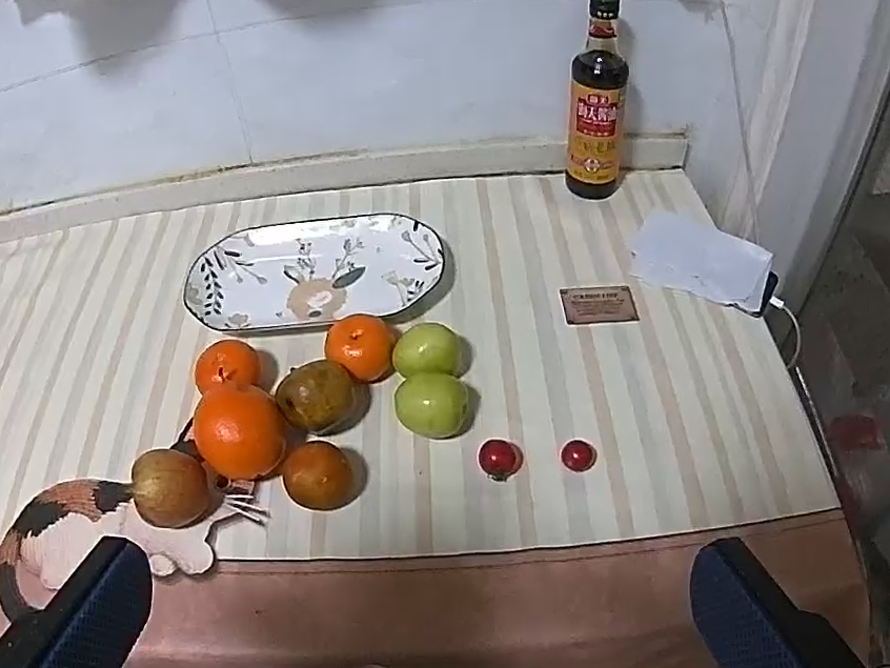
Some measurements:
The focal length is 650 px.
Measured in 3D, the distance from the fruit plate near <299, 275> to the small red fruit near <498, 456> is 32cm.
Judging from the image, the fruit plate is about 29cm long.
